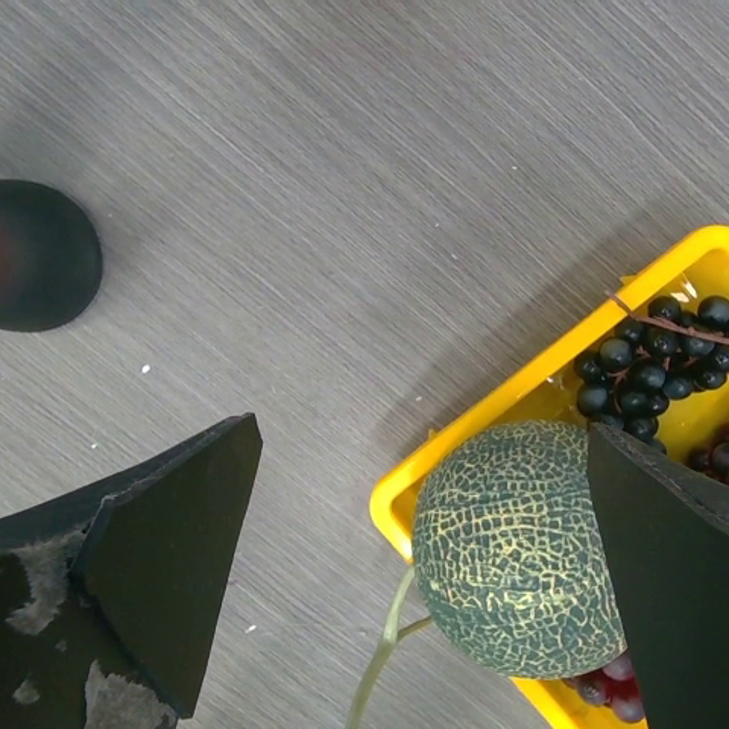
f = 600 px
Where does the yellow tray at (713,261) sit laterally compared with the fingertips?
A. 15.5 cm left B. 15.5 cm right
B
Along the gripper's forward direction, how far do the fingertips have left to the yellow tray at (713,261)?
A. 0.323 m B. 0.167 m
B
